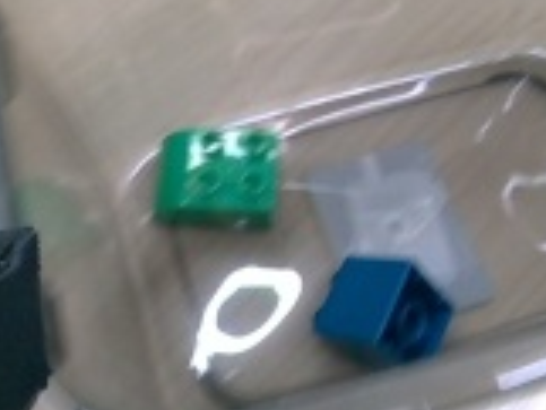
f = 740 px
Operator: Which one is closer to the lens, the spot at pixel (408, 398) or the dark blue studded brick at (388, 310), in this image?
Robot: spot at pixel (408, 398)
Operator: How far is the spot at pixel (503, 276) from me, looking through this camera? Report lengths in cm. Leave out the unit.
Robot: 27.4
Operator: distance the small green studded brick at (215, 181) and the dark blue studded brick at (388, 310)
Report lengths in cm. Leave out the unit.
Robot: 8.0
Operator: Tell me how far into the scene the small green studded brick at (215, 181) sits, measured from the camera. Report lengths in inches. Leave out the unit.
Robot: 10.7
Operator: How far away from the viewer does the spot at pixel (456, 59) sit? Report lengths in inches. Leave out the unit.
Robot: 12.4
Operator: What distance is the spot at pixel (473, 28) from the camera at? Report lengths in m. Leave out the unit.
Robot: 0.325
